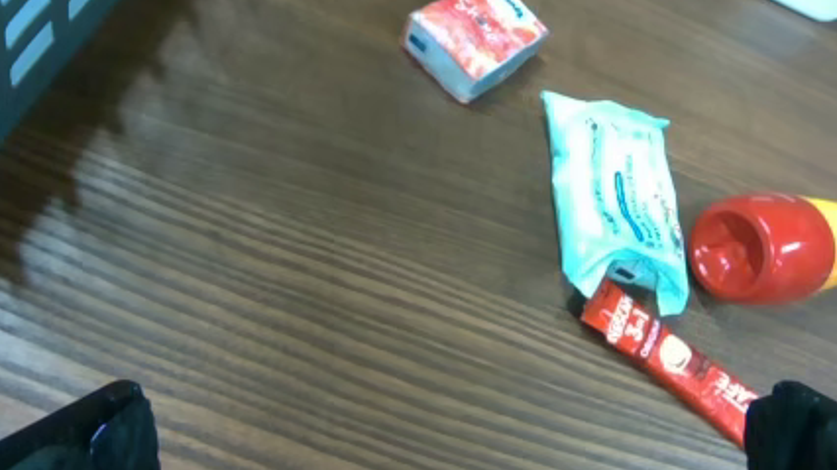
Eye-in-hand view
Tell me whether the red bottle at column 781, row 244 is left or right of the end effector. right
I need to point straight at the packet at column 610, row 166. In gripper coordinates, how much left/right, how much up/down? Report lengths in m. 0.079 metres right, 0.065 metres down
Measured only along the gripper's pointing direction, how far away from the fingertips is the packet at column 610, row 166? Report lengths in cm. 23.6 centimetres
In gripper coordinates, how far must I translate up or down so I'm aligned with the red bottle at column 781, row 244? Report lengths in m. 0.094 metres down
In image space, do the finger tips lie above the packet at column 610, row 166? no
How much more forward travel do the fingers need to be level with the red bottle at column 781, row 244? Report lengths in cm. 20.4 centimetres
